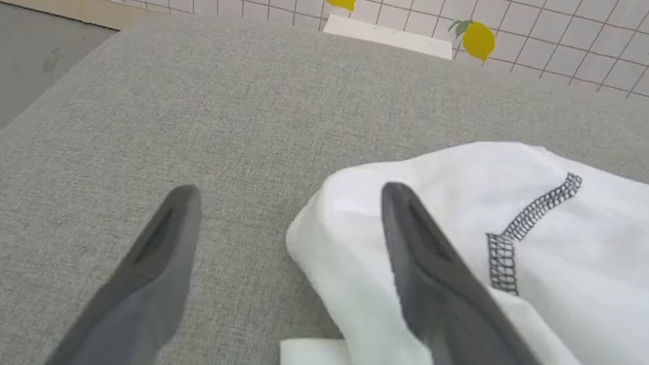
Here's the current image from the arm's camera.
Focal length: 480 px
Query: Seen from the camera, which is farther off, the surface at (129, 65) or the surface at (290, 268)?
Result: The surface at (129, 65) lies farther out.
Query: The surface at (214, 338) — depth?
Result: I'd estimate 17.2 cm.
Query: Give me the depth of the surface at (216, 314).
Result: The depth is 17.9 cm.
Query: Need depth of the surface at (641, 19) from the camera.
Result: Roughly 77.0 cm.
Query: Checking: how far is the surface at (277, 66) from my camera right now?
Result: Around 31.2 cm.
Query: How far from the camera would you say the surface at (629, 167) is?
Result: 27.7 cm, roughly.
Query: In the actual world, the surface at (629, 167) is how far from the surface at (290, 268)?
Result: Straight line: 20.2 cm.
